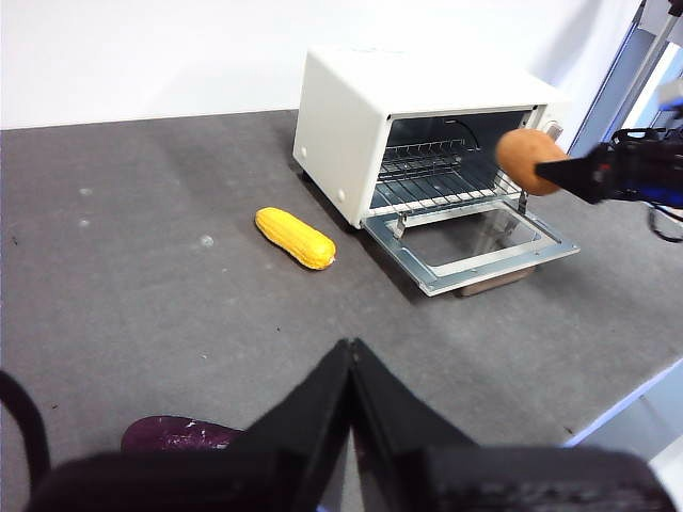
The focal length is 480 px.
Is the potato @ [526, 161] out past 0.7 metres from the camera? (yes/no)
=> No.
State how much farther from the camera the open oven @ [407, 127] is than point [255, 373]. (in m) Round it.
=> 0.32 metres.
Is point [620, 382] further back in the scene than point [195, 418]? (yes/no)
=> Yes.
